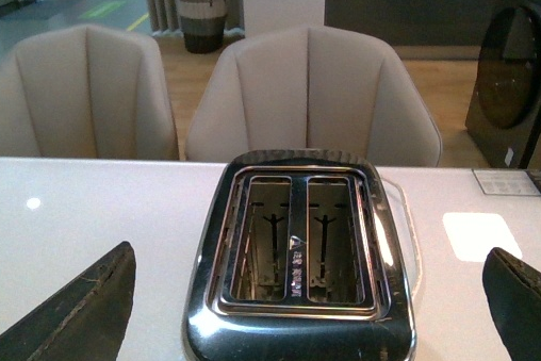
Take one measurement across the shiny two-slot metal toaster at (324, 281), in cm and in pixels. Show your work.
Actual size: about 15.0 cm
Endpoints: (191, 283), (407, 281)
Apparent size = sqrt((407 - 191)^2 + (283 - 281)^2) = 216 px
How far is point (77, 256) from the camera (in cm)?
58.6
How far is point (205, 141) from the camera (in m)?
0.821
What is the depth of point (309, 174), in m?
0.403
